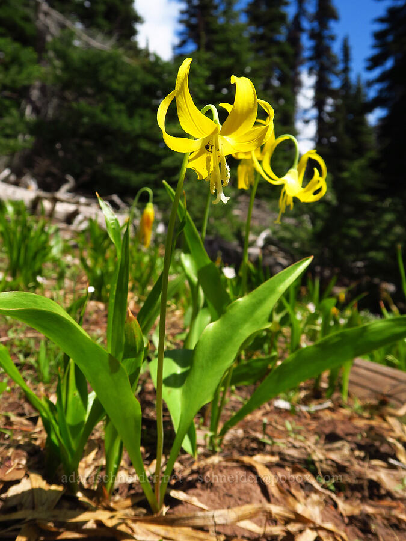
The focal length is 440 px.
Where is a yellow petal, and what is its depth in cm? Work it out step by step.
Location: (189, 107)
Edges: (178, 69), (201, 137)
Apparent size = √((201 − 178)² + (137 − 69)²) = 72 px
Physical size ≈ 3.2 cm
Depth = focal length × physical size / apparent size = 440 × 3.2 / 72 = 19.6 cm
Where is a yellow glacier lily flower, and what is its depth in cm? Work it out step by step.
Location: (213, 131)
Edges: (176, 77), (229, 198)
Apparent size = √((229 − 176)² + (198 − 77)²) = 132 px
Physical size ≈ 6.1 cm
Depth = focal length × physical size / apparent size = 440 × 6.1 / 132 = 20.3 cm
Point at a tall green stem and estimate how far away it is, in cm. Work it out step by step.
Location: (162, 328)
Edges: (157, 501), (188, 152)
Apparent size = √((188 − 157)² + (501 − 152)²) = 350 px
Physical size ≈ 18.1 cm
Depth = focal length × physical size / apparent size = 440 × 18.1 / 350 = 22.8 cm
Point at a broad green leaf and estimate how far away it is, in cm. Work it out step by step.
Location: (227, 345)
Edges: (162, 488), (310, 257)
Apparent size = √((310 − 162)² + (488 − 257)²) = 274 px
Physical size ≈ 16.6 cm
Depth = focal length × physical size / apparent size = 440 × 16.6 / 274 = 26.7 cm
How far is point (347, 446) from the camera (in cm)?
37.2
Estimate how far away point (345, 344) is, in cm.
26.6
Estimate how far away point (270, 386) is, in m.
0.294
